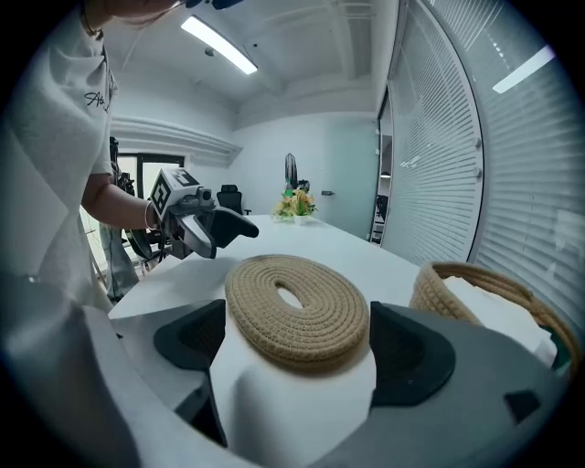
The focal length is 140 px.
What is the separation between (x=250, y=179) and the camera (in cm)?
256.8

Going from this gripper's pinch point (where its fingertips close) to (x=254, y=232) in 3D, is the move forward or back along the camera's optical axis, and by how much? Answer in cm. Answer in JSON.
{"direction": "forward", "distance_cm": 17.1}

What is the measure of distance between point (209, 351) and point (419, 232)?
3.005ft

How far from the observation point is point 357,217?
2066mm

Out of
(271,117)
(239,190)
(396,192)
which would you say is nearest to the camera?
(396,192)

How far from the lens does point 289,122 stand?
1961mm

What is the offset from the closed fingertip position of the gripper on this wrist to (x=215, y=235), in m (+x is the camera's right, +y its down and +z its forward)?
(-0.163, -0.064, 0.164)

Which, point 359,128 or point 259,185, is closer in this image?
point 359,128

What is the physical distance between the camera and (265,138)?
220.3 cm

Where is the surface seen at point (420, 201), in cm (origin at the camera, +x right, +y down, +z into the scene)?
(69.4, -21.7, 60.2)

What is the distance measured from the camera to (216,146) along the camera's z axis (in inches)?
82.97

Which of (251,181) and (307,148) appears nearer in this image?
(307,148)

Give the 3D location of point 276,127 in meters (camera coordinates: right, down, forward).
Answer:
(-0.340, -2.014, 2.065)

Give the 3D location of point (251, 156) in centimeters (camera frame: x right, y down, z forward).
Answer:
(-85.8, -164.4, 241.8)

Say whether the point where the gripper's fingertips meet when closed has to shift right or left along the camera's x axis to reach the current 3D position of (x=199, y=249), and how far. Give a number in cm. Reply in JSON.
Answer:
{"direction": "left", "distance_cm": 12.3}

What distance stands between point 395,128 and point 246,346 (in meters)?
1.69

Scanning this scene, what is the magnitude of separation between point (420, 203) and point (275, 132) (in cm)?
249.9

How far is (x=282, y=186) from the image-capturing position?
7.763 feet

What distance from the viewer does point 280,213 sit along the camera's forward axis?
0.73 m

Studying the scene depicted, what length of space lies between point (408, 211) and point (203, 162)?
3.17 m

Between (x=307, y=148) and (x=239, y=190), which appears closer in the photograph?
(x=307, y=148)

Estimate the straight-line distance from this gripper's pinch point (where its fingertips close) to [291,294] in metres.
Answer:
0.12

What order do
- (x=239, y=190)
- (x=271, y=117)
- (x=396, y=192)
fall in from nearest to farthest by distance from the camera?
(x=396, y=192)
(x=271, y=117)
(x=239, y=190)

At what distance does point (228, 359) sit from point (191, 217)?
20.3 centimetres

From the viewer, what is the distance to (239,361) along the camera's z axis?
12.0cm

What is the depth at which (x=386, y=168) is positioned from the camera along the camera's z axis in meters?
1.66

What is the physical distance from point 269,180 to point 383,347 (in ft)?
8.85
